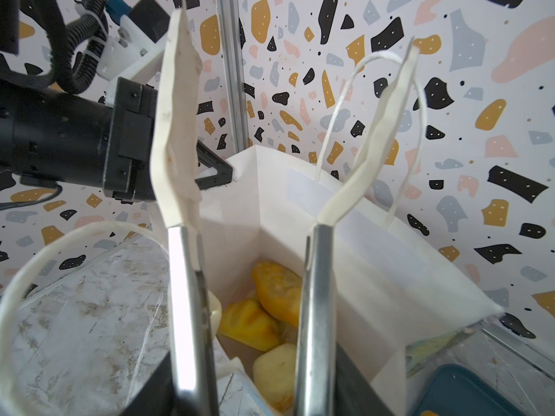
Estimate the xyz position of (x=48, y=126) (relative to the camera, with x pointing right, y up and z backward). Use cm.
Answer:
(-13.5, 4.6, -12.5)

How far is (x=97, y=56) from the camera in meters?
0.156

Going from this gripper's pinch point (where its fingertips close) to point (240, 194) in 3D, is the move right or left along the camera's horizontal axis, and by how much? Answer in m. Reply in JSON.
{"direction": "left", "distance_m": 0.030}

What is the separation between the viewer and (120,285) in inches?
16.47

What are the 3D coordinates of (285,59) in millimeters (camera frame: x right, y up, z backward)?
(13, 269, -453)

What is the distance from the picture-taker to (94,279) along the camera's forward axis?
1.390ft

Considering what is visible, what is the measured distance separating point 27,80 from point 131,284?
387 millimetres

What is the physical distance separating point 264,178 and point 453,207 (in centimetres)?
30.6

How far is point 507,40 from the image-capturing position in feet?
0.870

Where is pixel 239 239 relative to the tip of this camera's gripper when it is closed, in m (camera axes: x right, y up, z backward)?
(-0.038, 0.013, -0.195)

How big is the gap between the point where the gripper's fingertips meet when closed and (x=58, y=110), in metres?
0.165

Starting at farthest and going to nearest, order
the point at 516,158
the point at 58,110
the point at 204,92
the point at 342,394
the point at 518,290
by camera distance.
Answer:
the point at 204,92 → the point at 518,290 → the point at 516,158 → the point at 58,110 → the point at 342,394

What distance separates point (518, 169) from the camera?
308mm

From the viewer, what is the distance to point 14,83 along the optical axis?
118 mm

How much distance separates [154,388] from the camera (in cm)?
6.1

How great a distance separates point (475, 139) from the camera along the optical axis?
322mm

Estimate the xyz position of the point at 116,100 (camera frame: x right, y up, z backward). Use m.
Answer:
(-0.096, 0.060, -0.130)

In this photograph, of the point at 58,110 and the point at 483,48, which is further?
the point at 483,48

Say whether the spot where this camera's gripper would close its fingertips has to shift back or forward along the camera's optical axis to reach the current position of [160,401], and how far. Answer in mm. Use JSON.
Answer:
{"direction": "back", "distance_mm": 36}

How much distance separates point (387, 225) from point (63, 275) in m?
0.645

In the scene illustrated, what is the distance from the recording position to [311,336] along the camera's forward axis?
0.207 feet

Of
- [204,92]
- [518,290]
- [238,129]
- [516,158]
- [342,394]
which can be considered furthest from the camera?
[238,129]

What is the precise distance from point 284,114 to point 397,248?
418mm

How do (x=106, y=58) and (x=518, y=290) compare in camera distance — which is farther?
(x=518, y=290)

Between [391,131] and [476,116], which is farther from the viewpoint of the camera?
[476,116]

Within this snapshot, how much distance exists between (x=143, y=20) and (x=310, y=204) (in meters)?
0.194

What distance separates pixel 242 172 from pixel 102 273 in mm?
404
